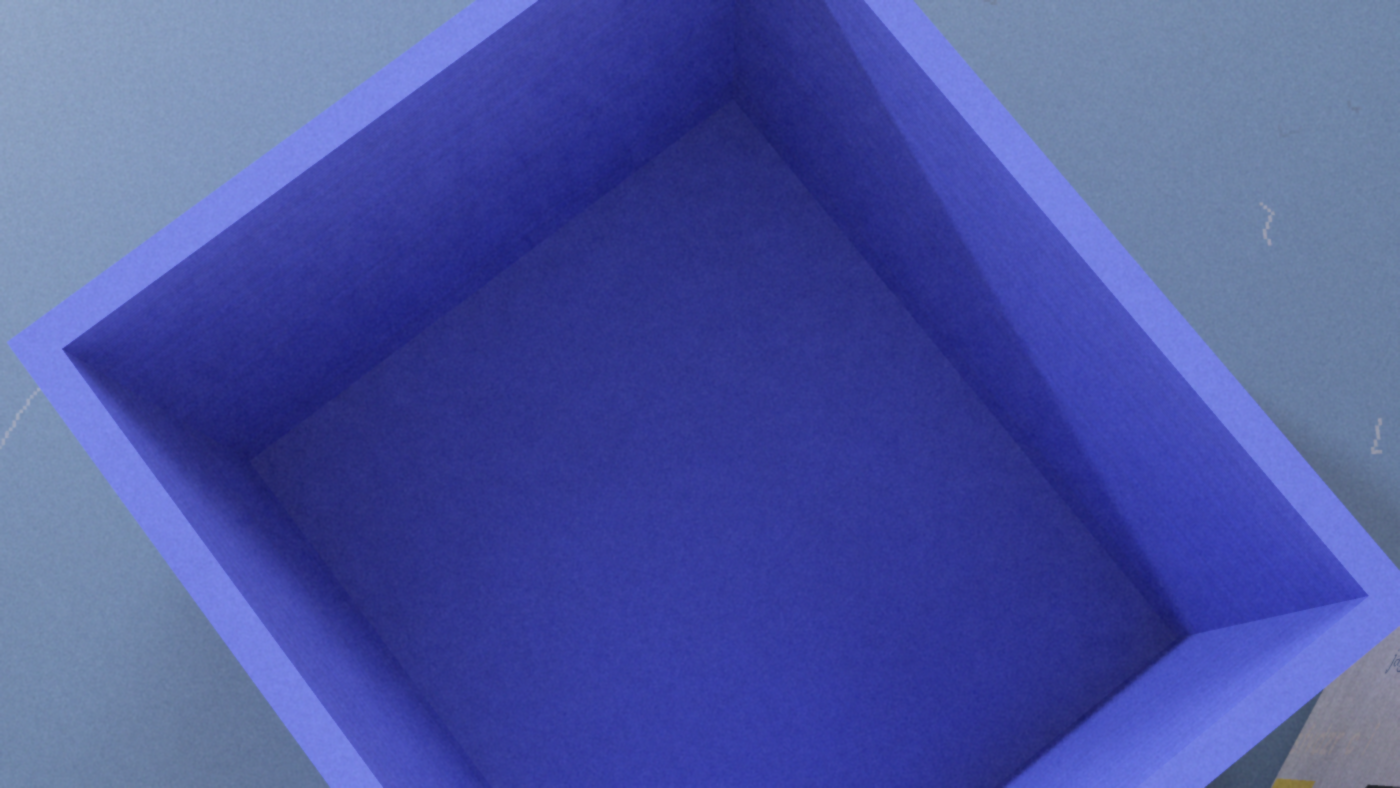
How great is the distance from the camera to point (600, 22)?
222 mm

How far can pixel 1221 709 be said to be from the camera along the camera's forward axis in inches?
7.62

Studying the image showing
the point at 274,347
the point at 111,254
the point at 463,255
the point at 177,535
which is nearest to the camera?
the point at 177,535

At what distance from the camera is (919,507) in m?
0.28

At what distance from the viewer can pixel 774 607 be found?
0.894 feet

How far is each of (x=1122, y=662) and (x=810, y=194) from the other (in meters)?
0.08

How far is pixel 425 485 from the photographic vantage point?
27.6 centimetres

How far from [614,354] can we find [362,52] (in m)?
0.06

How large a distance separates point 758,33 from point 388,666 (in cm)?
10.1

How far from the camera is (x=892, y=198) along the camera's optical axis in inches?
9.71

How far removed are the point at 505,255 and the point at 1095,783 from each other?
0.12m

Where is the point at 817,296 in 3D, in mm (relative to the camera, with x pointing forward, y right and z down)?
(281, 18, -15)

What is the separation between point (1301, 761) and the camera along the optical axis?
26.2cm

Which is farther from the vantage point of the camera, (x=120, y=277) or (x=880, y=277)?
(x=880, y=277)

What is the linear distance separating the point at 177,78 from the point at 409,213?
0.257 ft

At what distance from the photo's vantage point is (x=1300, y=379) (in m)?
0.28

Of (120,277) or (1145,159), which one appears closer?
(120,277)

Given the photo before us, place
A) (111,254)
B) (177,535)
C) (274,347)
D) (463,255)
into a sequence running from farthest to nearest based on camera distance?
(111,254) > (463,255) > (274,347) > (177,535)

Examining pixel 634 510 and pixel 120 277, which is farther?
pixel 634 510

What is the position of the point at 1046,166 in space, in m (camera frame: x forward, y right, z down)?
(0.200, 0.038, -0.025)

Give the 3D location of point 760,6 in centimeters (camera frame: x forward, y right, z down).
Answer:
(24.0, 0.8, -5.0)

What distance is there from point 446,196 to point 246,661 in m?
0.07

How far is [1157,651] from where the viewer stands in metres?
0.27
